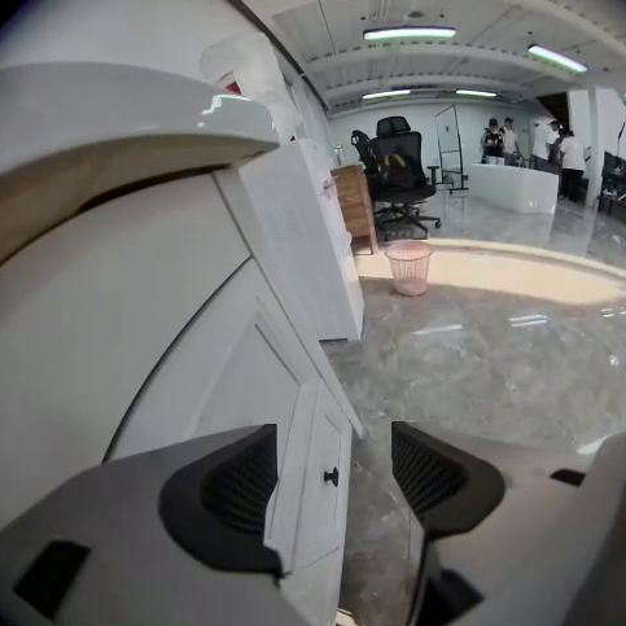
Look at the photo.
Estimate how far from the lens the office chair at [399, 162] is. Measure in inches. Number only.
59.8
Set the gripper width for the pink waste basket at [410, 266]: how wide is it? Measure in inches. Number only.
8.2
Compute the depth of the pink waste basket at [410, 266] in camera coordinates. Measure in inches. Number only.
38.6
